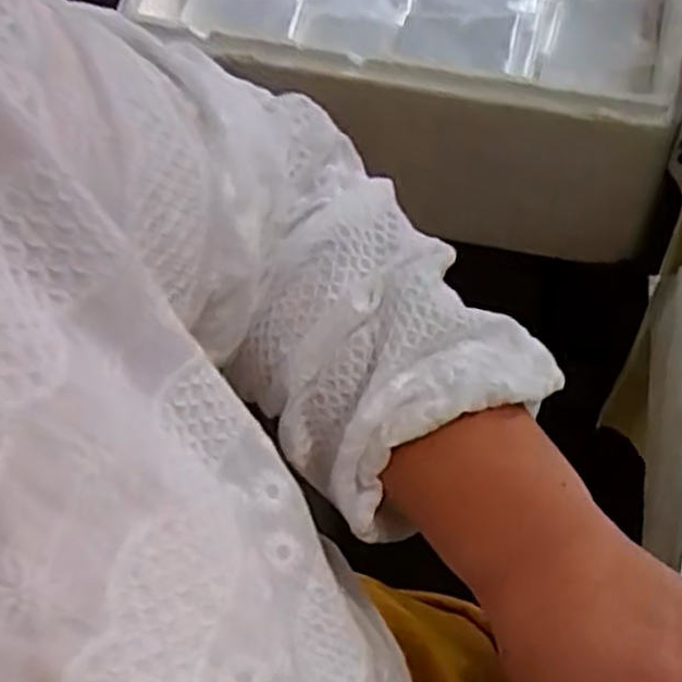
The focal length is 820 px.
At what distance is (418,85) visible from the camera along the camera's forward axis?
2.046 feet

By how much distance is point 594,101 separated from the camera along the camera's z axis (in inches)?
23.60

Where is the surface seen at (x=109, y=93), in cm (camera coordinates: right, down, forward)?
(-6.7, -7.1, 29.1)

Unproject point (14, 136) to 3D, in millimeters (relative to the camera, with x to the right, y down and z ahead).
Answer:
(-77, -46, 235)

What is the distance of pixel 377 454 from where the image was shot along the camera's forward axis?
331 millimetres

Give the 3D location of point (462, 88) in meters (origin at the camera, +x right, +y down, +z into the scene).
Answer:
(0.091, -0.169, 0.619)

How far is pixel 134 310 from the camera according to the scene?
264 mm

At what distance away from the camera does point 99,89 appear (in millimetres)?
289

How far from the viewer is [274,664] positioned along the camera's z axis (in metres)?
0.247

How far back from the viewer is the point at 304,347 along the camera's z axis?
1.140ft

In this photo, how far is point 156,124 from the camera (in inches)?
11.82

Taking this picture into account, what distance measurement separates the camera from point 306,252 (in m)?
0.350
